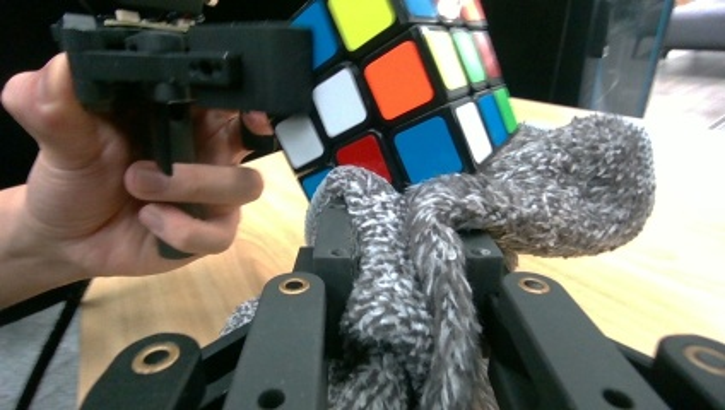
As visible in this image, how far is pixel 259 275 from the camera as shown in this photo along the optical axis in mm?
289

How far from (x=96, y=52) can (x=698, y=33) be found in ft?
10.561

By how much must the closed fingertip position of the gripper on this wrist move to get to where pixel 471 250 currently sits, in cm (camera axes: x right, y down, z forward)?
(1.4, 0.3, -3.5)

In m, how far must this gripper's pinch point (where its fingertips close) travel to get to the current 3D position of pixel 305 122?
0.041

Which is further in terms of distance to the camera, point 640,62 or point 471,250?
point 640,62

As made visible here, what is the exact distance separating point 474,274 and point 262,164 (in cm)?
44.6

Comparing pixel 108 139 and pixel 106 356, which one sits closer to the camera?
pixel 108 139

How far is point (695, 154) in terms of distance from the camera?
35.7 centimetres

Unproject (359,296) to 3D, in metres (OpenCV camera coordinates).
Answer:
(0.000, 0.018, 0.072)

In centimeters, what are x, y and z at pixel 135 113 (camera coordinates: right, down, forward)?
(-10.0, -4.0, 16.3)

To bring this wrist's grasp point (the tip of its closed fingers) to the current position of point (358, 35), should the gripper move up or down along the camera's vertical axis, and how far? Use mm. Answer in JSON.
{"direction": "up", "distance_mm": 48}

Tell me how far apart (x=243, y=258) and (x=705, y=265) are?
32.7 centimetres

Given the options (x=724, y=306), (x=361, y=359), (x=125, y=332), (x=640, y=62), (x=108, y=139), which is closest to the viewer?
(x=361, y=359)

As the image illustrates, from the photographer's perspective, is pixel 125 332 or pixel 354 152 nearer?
pixel 354 152

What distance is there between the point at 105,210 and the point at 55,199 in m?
0.020

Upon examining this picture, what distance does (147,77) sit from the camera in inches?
4.23

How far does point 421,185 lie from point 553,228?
0.107 ft

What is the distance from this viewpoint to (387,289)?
2.82 inches

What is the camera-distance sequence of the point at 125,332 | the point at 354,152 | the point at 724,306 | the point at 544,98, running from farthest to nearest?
the point at 544,98 > the point at 125,332 > the point at 724,306 > the point at 354,152

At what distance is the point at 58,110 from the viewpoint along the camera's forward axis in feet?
0.417

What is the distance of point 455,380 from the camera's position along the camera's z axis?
6.6cm

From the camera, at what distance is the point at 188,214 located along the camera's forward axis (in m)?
0.182

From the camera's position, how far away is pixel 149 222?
17.4 cm

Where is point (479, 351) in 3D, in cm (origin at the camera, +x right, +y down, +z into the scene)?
(2.3, 2.8, 7.2)

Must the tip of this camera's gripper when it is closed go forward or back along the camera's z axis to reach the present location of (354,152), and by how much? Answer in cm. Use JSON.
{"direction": "back", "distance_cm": 2.1}

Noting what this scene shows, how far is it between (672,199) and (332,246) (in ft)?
1.129

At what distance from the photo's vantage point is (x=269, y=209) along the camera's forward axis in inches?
14.92
